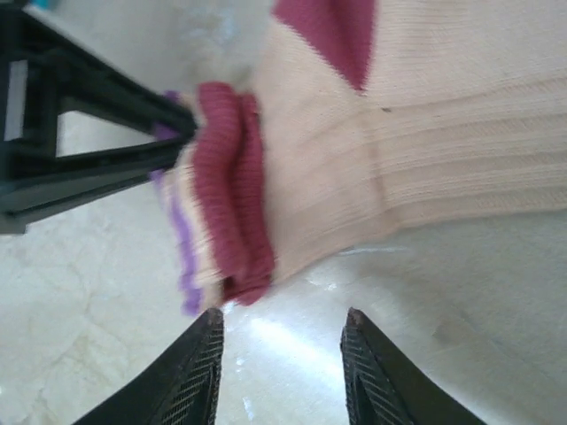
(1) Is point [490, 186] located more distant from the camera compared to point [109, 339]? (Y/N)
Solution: N.
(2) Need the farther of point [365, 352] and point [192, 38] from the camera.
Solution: point [192, 38]
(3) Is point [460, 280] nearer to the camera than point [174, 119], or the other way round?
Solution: point [460, 280]
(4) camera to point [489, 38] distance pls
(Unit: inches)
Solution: 4.4
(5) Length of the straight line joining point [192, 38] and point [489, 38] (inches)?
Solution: 5.5
